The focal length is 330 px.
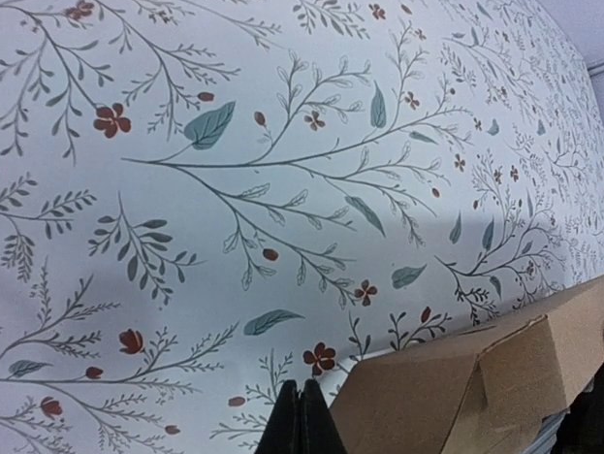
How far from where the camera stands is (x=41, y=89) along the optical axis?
0.119m

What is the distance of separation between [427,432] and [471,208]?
19.0 cm

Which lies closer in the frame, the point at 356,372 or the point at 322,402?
the point at 322,402

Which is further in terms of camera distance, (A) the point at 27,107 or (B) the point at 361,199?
(B) the point at 361,199

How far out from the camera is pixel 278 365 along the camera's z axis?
162 mm

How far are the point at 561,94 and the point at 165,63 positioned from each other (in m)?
0.565

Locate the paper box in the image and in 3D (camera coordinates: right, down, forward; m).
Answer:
(458, 394), at (0.054, 0.058, 0.096)

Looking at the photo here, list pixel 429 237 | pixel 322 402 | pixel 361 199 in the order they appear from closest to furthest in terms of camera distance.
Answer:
pixel 322 402, pixel 361 199, pixel 429 237

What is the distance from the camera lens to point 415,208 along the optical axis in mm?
210

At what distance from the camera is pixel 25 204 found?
0.378 feet

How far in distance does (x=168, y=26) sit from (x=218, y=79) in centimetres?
4.5

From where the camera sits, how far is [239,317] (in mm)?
156

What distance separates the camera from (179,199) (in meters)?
0.148

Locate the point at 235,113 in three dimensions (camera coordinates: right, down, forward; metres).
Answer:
(-0.035, -0.059, 0.163)

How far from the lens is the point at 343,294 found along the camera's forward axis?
7.14 inches

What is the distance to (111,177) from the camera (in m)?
0.135

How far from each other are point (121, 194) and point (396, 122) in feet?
0.569

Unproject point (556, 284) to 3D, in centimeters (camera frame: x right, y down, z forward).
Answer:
(30.4, 6.9, 31.0)
